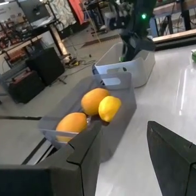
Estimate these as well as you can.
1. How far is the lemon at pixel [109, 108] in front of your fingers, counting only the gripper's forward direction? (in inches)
About 9.5 in along the axis.
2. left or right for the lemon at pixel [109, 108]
The answer is left.
